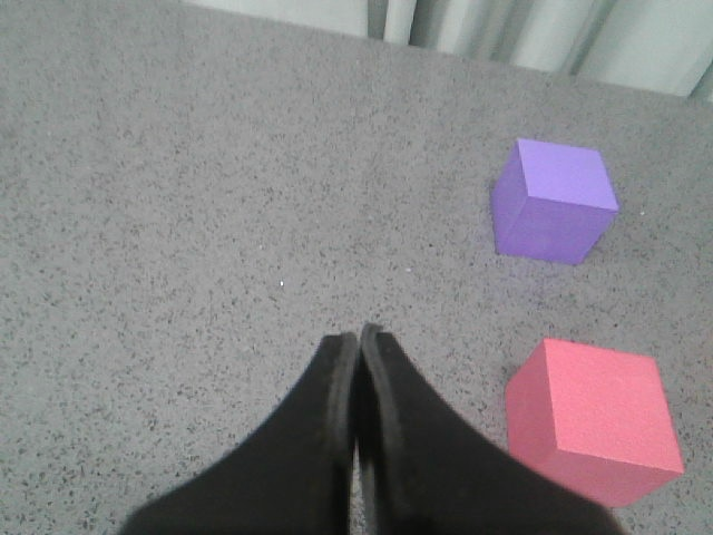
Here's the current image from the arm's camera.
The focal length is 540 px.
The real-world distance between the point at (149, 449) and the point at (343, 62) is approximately 39.1 centimeters.
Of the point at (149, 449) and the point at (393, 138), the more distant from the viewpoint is the point at (393, 138).
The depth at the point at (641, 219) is 44.6 centimeters.
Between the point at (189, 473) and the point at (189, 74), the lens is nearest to the point at (189, 473).
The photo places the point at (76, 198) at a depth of 37.4 centimeters.
